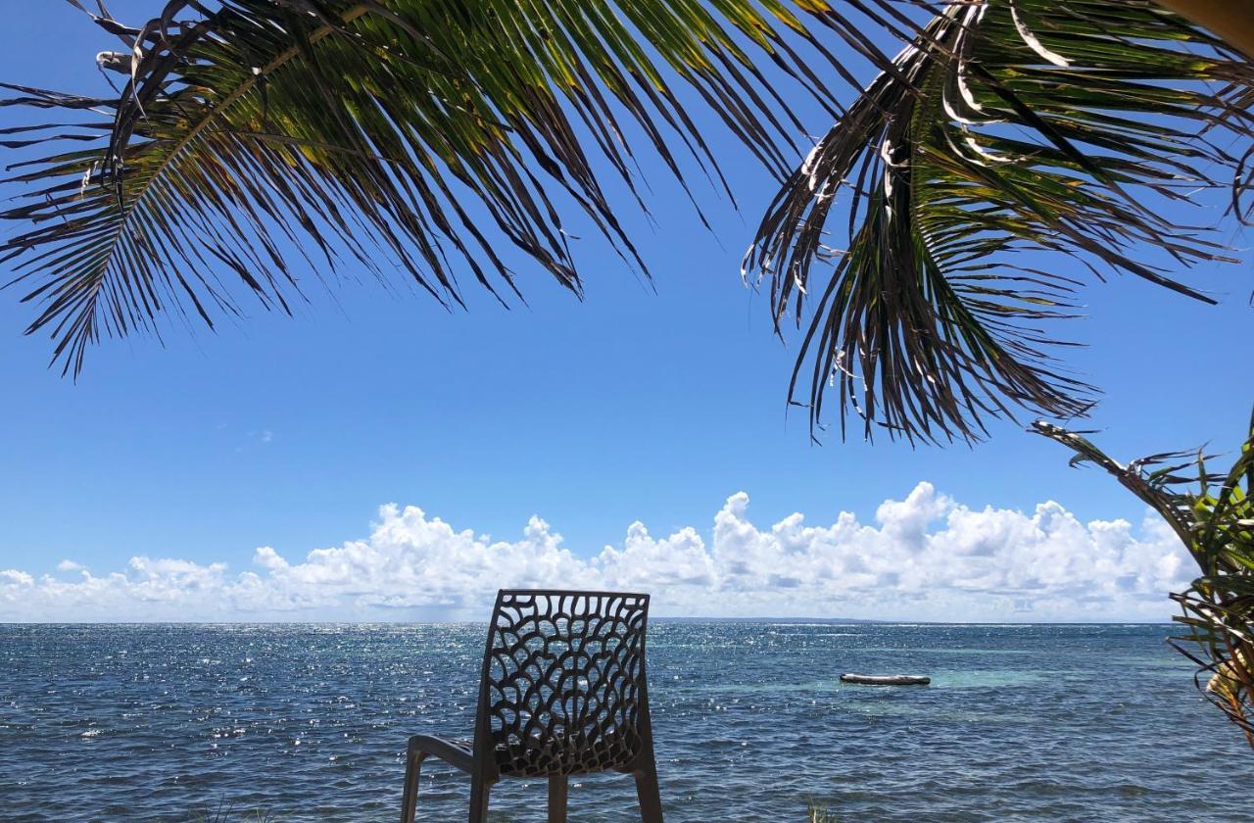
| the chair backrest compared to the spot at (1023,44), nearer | the spot at (1023,44) |
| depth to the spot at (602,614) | 297 cm |
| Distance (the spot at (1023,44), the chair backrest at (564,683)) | 184 cm |
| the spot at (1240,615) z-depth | 241 cm |
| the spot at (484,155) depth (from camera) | 218 cm |
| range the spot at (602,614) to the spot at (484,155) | 132 cm |
